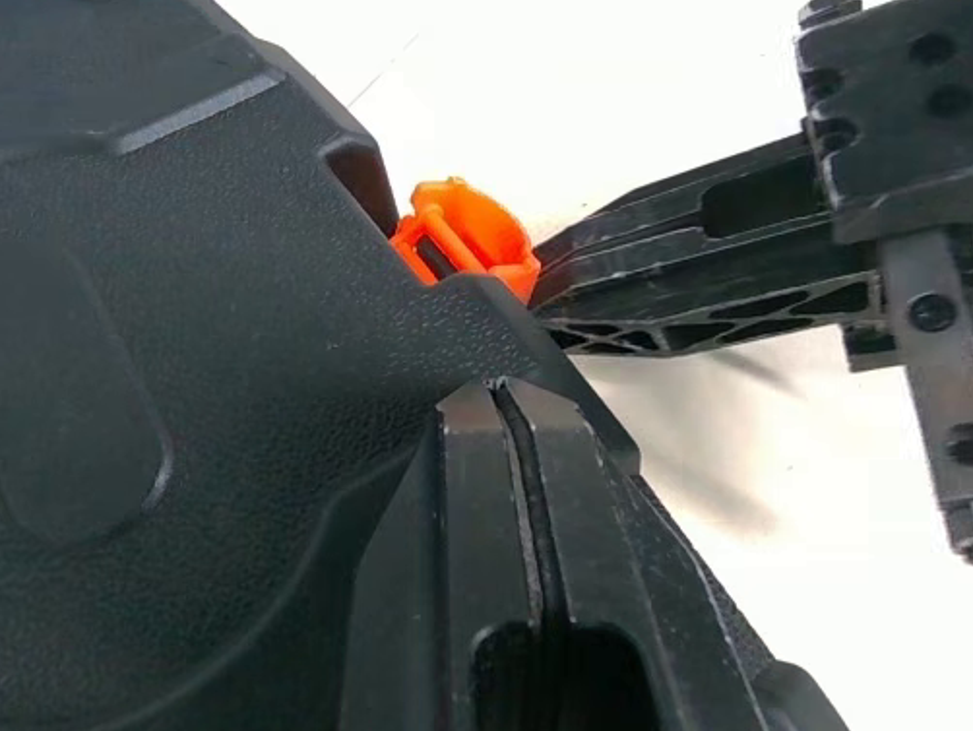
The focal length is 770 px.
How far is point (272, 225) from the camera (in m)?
0.122
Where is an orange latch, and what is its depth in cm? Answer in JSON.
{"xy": [462, 231], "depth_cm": 14.0}
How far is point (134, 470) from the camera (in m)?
0.100
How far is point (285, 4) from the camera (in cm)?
23.1
